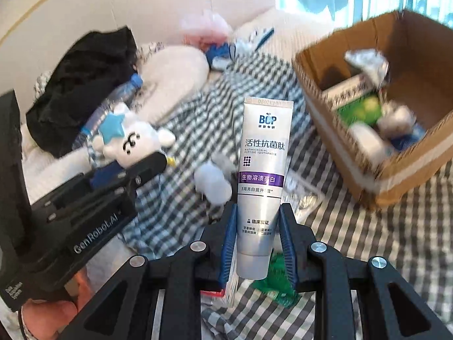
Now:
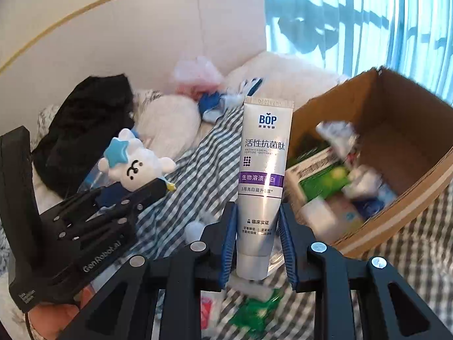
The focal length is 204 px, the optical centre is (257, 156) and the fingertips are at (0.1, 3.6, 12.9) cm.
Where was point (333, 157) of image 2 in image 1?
[366, 86]
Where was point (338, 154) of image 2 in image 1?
[371, 81]
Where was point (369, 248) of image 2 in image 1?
[406, 190]
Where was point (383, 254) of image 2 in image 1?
[423, 197]
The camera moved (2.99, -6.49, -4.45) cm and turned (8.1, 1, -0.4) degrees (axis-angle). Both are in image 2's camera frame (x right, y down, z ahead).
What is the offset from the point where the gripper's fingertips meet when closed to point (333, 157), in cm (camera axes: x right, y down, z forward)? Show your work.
In image 1: (366, 86)
Lens distortion: too large to triangulate
Estimated depth ~ 30.8 cm
Right of the camera ~ 12.2 cm
Down from the camera ~ 0.3 cm
Offset = (right, down, depth) - fingertips = (12.2, 0.3, 30.8) - (0.1, 3.6, 12.9) = (12.1, -3.3, 17.9) cm
Between the fingers? no
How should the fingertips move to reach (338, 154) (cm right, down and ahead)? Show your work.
In image 1: (371, 81)
Lens distortion: too large to triangulate
Estimated depth ~ 29.4 cm
Right of the camera ~ 12.3 cm
Down from the camera ~ -0.3 cm
Offset = (right, down, depth) - fingertips = (12.3, -0.3, 29.4) - (0.1, 3.6, 12.9) = (12.2, -3.9, 16.5) cm
Between the fingers? no
